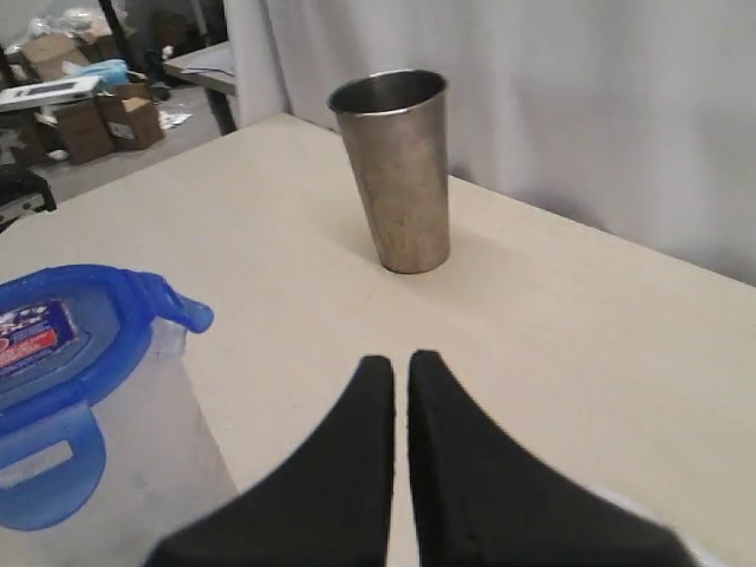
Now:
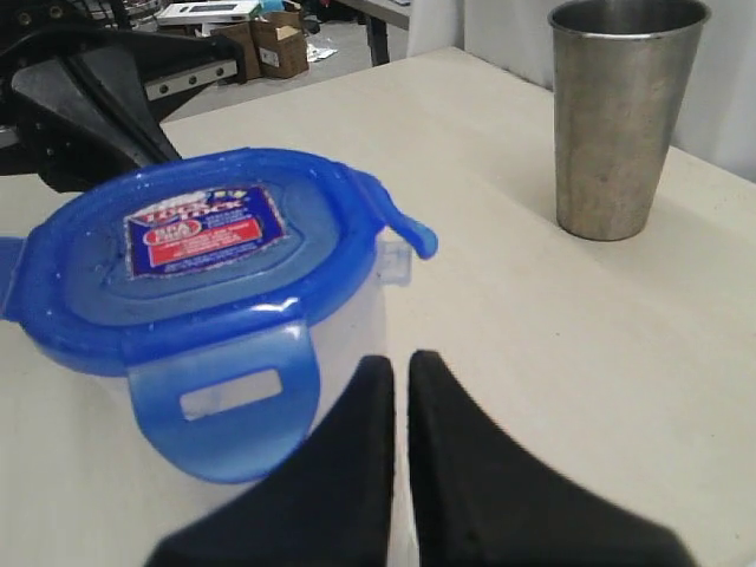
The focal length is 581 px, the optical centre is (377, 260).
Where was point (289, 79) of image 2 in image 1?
[146, 150]
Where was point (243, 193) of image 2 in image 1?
[44, 308]
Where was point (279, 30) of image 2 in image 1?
[126, 102]
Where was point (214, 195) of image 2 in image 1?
[20, 314]
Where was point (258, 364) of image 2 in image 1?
[52, 439]
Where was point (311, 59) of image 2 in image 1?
[166, 126]
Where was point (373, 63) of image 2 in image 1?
[221, 130]
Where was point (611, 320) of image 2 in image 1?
[424, 339]
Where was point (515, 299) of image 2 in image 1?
[347, 336]
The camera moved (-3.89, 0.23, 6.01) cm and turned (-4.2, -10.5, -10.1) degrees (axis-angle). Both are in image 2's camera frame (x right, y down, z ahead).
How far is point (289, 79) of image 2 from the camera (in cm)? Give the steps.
Match in image 1: (146, 150)
Lens distortion: small
Without the rotation = (146, 150) rotated by (4.2, 10.5, 10.1) degrees = (284, 83)
Shift in x = 284 − 289 = -5 px, too small to triangulate
Depth ≈ 332.4 cm
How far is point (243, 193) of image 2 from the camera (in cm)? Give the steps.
Match in image 1: (44, 308)
Lens distortion: small
Without the rotation = (44, 308) rotated by (4.2, 10.5, 10.1) degrees = (174, 218)
Shift in x = 174 − 243 = -69 px
Pixels from centre = 174 − 377 = -203 px
Depth = (focal length × move right − pixels from centre × move ahead) ÷ shift = (581 × (-3.89) − (-203) × 6.01) ÷ (-69) = (-2260.09 − (-1220.03)) ÷ (-69) = -1040.06 ÷ (-69) = 15.1 cm
